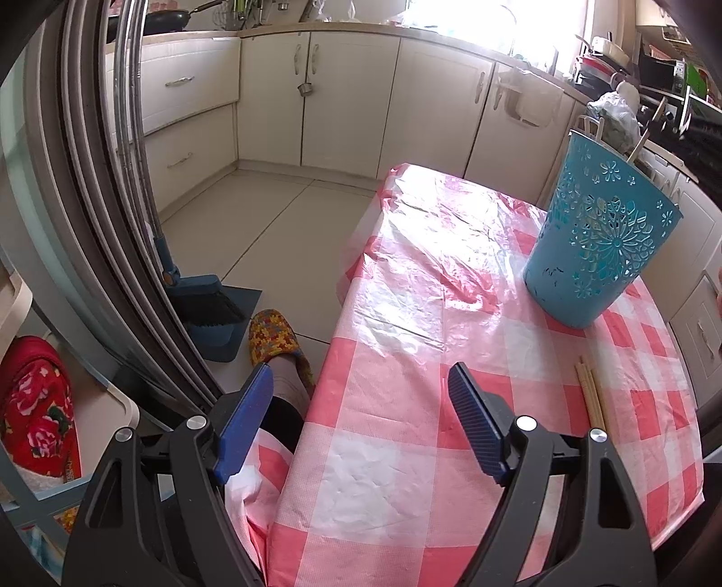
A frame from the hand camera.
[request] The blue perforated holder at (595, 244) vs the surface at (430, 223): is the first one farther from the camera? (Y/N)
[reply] N.
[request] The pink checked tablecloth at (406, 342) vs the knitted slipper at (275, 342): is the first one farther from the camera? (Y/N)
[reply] N.
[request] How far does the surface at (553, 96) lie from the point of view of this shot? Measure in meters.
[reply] 0.597 meters.
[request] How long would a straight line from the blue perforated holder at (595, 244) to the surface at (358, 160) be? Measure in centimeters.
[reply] 114.9 centimeters.
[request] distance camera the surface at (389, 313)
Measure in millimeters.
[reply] 191 millimeters.
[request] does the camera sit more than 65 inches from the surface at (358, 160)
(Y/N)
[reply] N.
